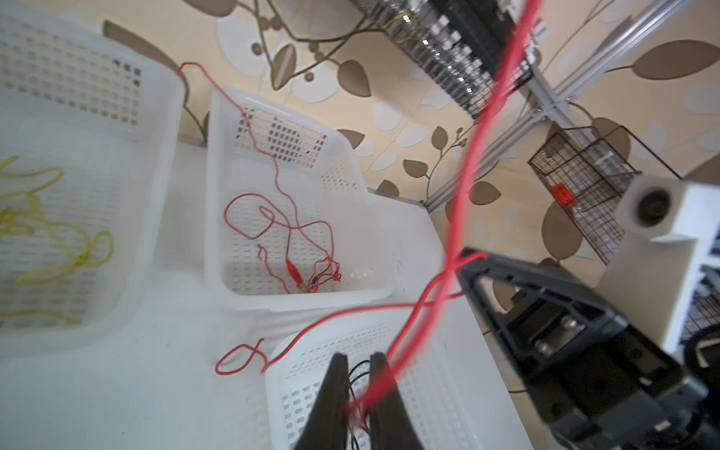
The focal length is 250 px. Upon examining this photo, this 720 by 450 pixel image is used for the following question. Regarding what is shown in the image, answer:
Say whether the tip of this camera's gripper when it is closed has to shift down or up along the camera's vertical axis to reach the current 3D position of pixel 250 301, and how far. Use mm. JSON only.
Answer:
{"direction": "down", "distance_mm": 22}

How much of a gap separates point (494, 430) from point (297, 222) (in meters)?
0.543

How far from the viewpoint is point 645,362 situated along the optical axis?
0.128m

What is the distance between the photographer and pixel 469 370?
544 mm

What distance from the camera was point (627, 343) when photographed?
0.449 ft

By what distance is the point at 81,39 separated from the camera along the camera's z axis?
0.300 m

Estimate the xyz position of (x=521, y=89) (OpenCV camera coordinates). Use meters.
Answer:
(0.382, -0.298, 0.590)

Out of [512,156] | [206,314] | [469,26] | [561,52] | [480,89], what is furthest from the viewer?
[512,156]

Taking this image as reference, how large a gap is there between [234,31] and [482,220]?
0.719m

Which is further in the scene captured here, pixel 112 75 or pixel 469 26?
pixel 112 75

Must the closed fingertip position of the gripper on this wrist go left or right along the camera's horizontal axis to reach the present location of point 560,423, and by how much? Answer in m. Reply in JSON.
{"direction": "right", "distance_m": 0.108}

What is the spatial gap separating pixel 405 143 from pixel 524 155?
0.338m

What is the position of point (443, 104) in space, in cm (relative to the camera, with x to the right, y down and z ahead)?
(18.8, -25.3, 56.3)

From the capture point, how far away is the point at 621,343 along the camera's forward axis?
139 mm

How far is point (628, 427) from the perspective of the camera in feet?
0.410

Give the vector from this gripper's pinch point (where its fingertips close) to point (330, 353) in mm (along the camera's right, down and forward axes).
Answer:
(-37, 107, 236)

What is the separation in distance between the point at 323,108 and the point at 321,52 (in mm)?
97

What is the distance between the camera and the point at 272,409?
0.219 m

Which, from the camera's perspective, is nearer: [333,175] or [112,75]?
[112,75]

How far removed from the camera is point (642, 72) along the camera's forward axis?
518mm

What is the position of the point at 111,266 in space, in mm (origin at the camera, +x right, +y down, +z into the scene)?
(-279, 44, 282)

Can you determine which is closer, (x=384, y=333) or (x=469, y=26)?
(x=469, y=26)

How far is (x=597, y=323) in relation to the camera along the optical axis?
0.138m

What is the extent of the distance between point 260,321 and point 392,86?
45.8cm

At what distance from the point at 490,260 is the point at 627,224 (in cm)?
8.6

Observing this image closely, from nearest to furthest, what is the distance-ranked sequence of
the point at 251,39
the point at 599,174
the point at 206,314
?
the point at 206,314 < the point at 251,39 < the point at 599,174

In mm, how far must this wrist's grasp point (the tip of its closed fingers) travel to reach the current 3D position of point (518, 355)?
120
